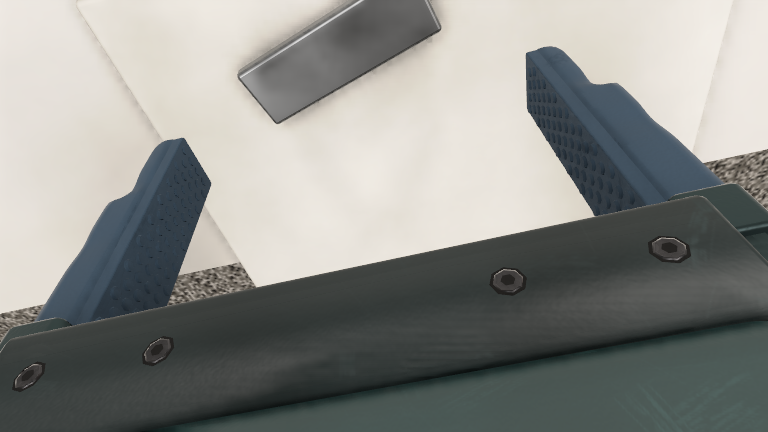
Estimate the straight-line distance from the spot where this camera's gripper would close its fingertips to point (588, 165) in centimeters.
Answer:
7.4

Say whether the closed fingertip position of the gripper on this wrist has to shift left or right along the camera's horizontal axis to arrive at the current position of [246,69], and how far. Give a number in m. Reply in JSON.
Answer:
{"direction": "left", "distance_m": 0.052}

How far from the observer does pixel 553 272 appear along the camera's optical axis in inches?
2.36

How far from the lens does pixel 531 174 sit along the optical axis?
0.261 meters

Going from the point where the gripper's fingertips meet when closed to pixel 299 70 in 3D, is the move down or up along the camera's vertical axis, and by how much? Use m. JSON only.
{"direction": "up", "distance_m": 0.034}

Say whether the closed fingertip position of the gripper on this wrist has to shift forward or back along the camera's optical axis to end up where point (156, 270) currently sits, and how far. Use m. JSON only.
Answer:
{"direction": "back", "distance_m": 0.031}

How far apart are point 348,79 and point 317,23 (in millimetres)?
27

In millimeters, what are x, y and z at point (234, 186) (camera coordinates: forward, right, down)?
(252, -83, -16)

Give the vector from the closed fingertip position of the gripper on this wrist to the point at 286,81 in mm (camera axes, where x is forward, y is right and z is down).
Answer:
(57, -35, -30)

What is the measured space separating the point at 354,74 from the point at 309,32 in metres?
0.026

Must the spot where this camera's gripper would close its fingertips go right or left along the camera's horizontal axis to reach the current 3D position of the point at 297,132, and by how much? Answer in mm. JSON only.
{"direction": "left", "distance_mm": 35}

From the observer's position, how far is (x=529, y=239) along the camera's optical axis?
65 millimetres

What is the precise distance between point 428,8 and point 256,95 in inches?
3.38

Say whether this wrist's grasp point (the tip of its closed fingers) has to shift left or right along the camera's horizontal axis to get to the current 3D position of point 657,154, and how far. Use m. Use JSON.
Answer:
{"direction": "right", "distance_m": 0.063}

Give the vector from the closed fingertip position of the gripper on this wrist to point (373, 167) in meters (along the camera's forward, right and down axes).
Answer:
(0.101, 0.003, 0.004)

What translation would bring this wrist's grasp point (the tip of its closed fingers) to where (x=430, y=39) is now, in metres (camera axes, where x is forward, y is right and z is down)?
(0.057, 0.030, -0.049)

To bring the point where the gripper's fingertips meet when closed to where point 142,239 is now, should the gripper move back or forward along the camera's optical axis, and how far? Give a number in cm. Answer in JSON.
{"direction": "back", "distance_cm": 3.5}

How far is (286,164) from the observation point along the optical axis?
24.5 cm

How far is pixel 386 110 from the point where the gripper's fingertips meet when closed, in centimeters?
8.2

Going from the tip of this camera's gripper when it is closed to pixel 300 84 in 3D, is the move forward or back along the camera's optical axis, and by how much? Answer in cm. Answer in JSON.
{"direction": "forward", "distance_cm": 5.9}
